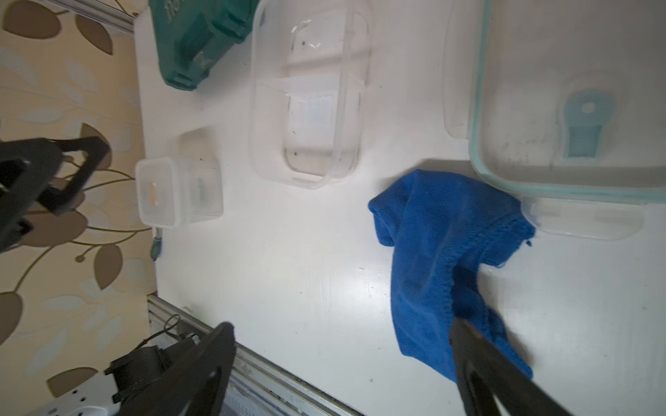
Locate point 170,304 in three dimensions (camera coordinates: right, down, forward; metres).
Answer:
(-0.425, 0.238, 0.592)

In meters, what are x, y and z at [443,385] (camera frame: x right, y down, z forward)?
(0.110, 0.176, 0.242)

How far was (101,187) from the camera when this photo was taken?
2.062ft

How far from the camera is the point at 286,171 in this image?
33.7cm

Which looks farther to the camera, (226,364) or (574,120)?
(574,120)

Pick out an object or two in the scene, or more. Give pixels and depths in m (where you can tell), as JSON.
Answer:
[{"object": "smaller clear lunch box", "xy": [177, 190]}, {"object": "green-rimmed clear lid", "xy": [576, 90]}, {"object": "blue cloth", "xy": [433, 252], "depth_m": 0.195}]

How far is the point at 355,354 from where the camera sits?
0.979 feet

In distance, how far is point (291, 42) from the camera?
0.315 meters

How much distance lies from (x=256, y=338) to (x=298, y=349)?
0.098m

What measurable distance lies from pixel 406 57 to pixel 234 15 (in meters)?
0.244

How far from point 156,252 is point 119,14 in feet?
1.902

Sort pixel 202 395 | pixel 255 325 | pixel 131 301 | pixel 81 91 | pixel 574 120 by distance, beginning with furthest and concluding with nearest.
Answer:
pixel 131 301 → pixel 81 91 → pixel 255 325 → pixel 574 120 → pixel 202 395

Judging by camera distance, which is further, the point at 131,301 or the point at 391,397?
the point at 131,301

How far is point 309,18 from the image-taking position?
11.68 inches

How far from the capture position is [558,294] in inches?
7.43

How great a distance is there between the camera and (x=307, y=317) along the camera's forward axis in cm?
33.7

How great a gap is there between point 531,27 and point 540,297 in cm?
20.6

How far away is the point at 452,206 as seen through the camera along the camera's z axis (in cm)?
19.8
